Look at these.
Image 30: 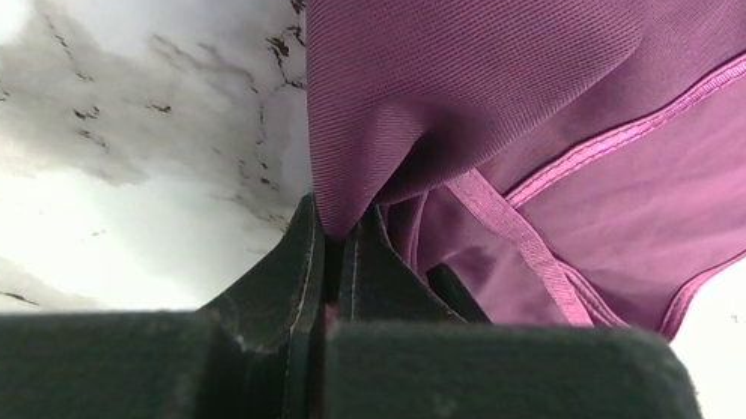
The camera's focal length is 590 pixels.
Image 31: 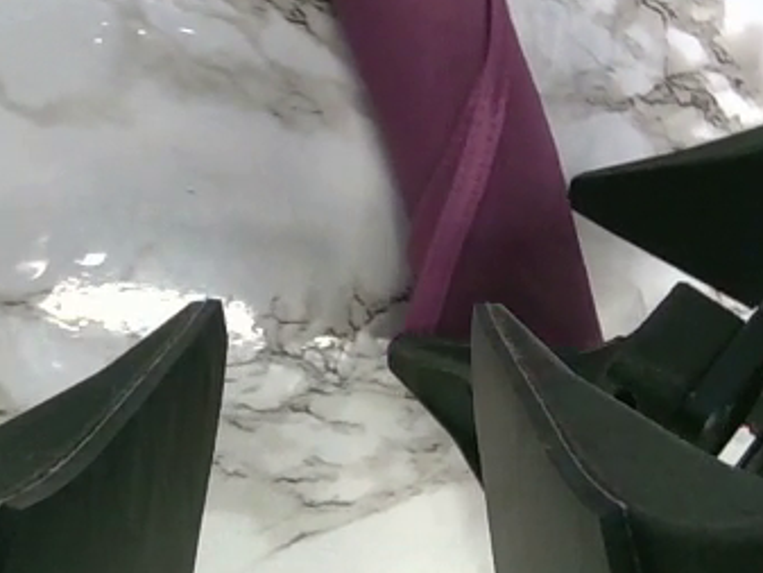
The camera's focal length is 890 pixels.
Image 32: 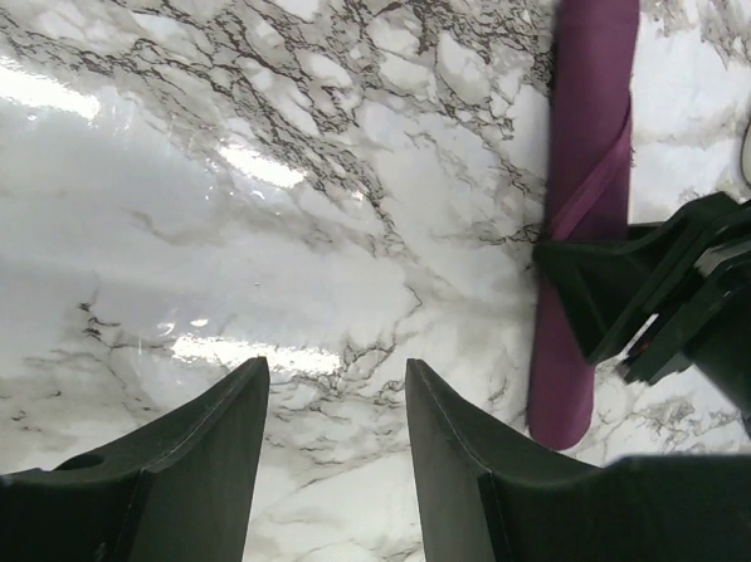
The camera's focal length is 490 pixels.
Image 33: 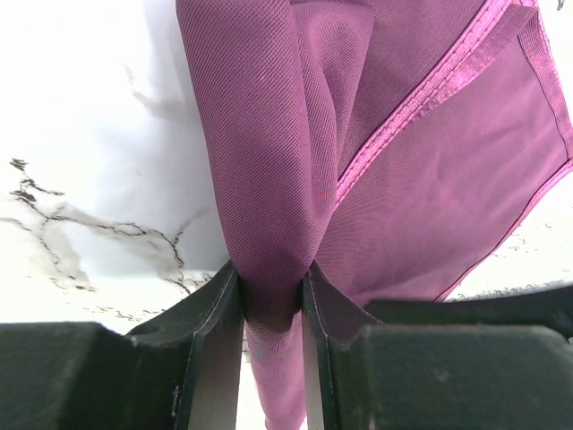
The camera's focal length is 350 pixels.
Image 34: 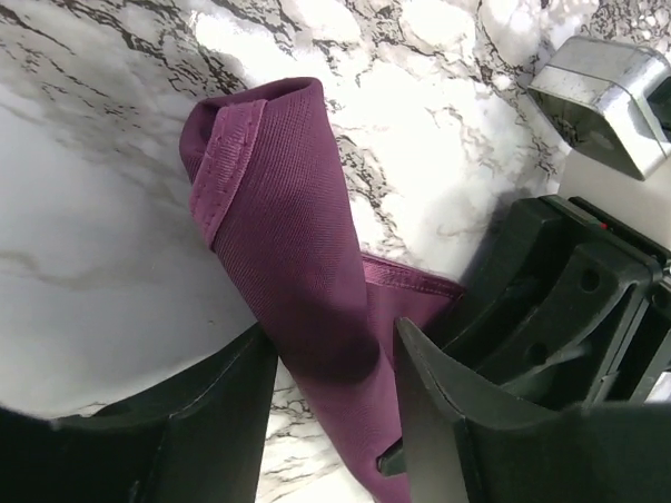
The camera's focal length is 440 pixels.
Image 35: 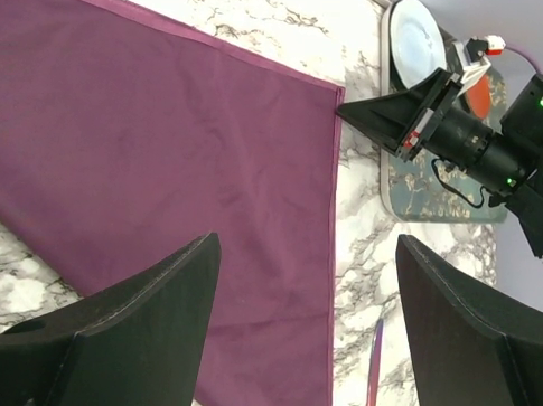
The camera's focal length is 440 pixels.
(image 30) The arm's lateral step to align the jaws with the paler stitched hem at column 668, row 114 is 92 mm to the right.
